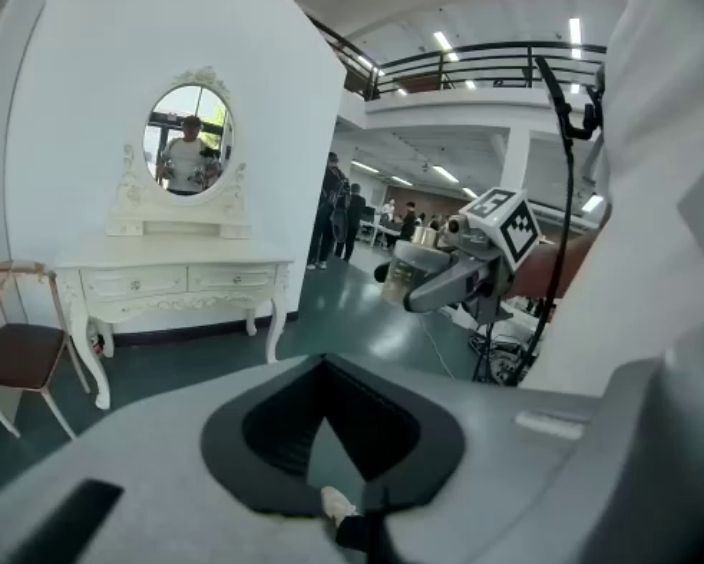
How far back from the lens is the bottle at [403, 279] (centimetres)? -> It's roughly 25.3 cm from the lens.
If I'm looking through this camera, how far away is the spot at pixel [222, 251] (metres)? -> 0.927 m from the camera.
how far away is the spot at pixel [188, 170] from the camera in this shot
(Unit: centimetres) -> Maybe 90.5 cm.
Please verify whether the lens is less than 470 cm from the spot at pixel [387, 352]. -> yes
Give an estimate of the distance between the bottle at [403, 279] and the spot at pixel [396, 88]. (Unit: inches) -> About 150.6 in.
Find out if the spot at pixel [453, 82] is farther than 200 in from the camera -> no
